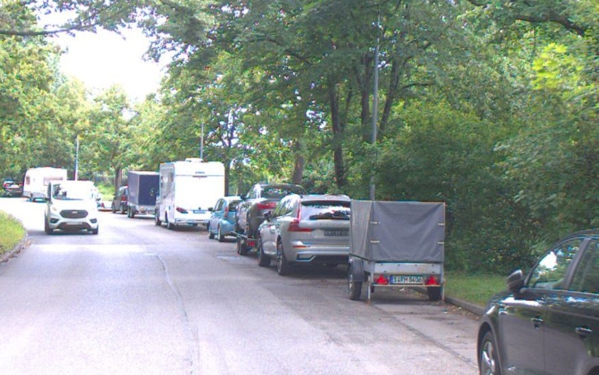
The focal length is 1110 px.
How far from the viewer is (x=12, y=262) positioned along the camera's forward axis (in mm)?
25361

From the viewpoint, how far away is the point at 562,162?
14.5 meters

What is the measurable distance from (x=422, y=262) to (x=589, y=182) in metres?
3.64

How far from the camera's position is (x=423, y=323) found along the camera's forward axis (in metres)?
14.6

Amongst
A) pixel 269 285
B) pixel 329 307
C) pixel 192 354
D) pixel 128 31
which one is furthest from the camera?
pixel 128 31

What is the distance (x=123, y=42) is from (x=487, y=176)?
1037 centimetres

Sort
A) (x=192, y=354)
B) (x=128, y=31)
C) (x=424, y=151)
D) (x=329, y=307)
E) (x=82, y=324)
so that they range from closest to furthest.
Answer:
1. (x=192, y=354)
2. (x=82, y=324)
3. (x=329, y=307)
4. (x=424, y=151)
5. (x=128, y=31)

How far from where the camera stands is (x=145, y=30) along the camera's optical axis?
28.8 meters

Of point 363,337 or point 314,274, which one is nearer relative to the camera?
point 363,337

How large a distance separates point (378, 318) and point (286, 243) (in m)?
8.13

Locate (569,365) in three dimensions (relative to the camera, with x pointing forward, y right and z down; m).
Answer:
(7.11, 1.72, 1.08)

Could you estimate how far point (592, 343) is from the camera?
676cm

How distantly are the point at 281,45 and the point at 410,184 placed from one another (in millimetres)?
10069

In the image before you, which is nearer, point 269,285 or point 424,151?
point 269,285

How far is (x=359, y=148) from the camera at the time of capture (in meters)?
28.2

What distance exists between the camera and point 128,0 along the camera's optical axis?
2345 centimetres

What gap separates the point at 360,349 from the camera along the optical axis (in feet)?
39.2

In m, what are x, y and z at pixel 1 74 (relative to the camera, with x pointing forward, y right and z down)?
(38.75, -10.47, -3.77)

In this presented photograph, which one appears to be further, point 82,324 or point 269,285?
point 269,285

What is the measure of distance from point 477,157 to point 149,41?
13674 mm

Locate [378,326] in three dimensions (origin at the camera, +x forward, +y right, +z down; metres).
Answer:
(14.24, 1.02, 1.70)

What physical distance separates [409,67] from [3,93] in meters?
16.9

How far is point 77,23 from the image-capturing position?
3011 centimetres
